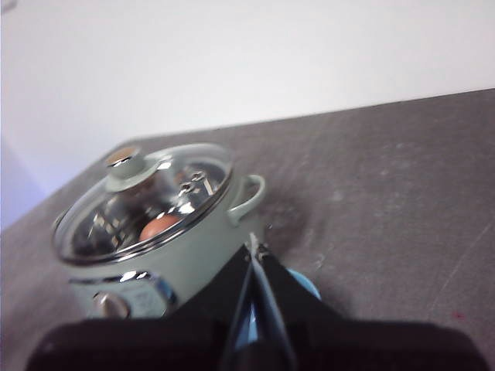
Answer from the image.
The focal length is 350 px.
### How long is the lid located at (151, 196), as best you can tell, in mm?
~232mm

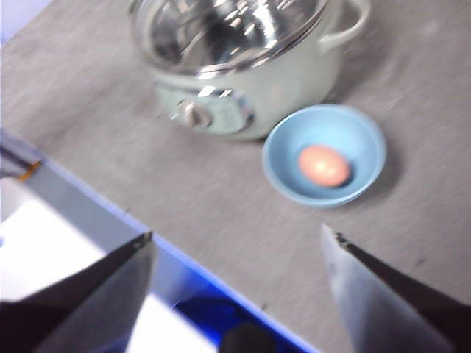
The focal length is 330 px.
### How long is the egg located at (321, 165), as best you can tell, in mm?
~58mm

